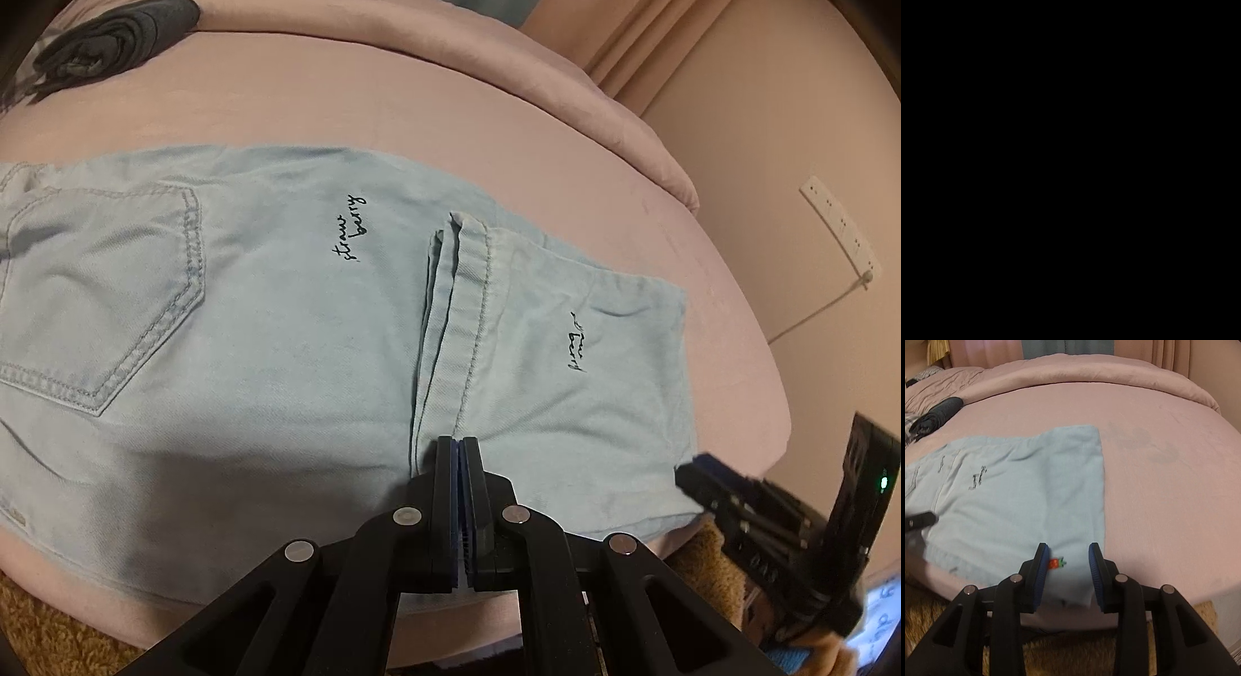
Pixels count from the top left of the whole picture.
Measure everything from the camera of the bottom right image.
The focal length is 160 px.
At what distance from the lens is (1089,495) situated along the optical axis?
14.3 cm

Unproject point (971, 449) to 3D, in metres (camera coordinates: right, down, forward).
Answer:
(-0.146, -0.085, 0.186)

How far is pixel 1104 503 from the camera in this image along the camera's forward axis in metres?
0.146

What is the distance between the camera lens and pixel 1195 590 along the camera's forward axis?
9.2 centimetres

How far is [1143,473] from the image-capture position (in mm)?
167

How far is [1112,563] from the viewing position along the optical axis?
0.091 m

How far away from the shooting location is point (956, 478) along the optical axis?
0.168m

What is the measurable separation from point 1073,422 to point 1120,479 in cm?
15.4

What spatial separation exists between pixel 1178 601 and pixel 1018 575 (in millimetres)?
83

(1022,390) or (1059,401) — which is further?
(1022,390)

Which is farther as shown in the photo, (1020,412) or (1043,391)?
(1043,391)

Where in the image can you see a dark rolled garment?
(938, 413)

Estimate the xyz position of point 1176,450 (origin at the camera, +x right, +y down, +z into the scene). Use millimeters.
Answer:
(159, -90, 197)

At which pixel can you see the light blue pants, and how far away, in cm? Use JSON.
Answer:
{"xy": [1017, 484], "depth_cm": 16.0}

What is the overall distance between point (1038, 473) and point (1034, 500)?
0.107 feet

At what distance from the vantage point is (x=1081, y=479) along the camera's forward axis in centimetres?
15.1

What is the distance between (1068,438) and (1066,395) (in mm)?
299

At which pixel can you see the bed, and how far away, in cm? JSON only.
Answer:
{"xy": [1185, 494], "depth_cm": 14.8}

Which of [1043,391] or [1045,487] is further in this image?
[1043,391]

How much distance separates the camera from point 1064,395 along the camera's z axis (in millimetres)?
358
